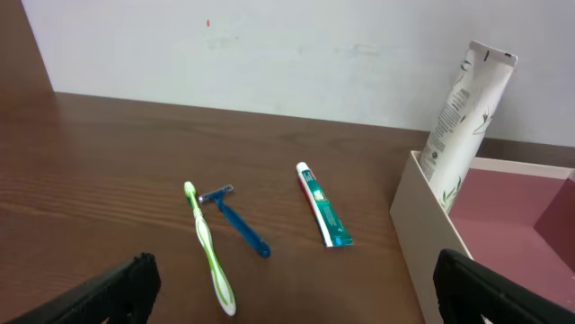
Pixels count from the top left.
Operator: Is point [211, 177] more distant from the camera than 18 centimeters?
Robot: yes
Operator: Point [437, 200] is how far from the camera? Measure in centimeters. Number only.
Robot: 25.0
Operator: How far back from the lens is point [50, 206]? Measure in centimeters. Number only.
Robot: 33.8
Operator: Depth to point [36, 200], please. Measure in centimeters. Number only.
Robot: 34.4
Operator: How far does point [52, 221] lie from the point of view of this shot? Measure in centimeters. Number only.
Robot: 31.8
